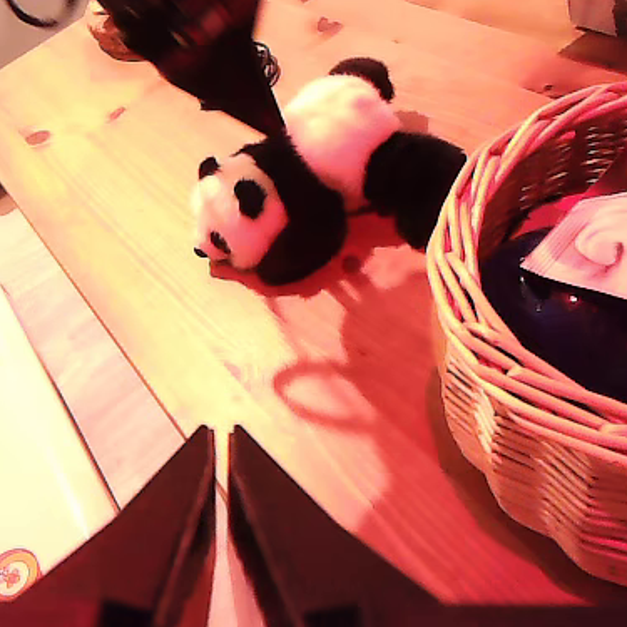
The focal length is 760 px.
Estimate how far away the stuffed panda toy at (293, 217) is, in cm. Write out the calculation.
Real size: about 13.9 cm
Edge pixels: (229, 265), (411, 132)
Size in pixels = sqrt((411 - 229)^2 + (265 - 132)^2) = 225 px
Depth = focal length * real size / size in pixels = 760 * 13.9 / 225 = 47.0 cm
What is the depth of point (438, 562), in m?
0.328
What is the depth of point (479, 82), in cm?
54.5
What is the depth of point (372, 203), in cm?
48.6
